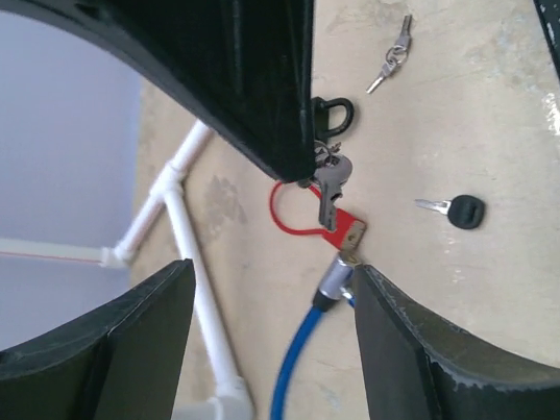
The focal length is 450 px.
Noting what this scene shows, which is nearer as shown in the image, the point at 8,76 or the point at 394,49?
the point at 394,49

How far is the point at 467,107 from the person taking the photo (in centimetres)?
36.2

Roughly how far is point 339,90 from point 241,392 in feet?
1.115

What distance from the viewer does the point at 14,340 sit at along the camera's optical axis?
674 mm

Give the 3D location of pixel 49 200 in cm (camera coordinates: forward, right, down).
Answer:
(76.6, -38.8, -1.6)

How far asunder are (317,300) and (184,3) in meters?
0.332

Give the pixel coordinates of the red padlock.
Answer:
(345, 228)

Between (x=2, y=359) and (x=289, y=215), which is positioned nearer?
(x=2, y=359)

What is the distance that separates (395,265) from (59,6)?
32.7cm

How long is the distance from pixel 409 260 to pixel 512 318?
9.4cm

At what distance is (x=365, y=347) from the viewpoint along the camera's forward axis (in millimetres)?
126

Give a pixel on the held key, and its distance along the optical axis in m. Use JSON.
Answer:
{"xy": [331, 181], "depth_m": 0.160}

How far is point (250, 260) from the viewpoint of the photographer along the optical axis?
21.20 inches

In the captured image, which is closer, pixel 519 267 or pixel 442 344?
pixel 442 344

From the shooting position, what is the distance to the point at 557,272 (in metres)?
0.290

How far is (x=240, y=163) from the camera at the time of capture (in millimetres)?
594

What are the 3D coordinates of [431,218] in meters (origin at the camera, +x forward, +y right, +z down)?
(0.369, 0.126, 0.007)

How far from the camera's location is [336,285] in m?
0.403

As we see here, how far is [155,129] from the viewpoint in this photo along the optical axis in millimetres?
824
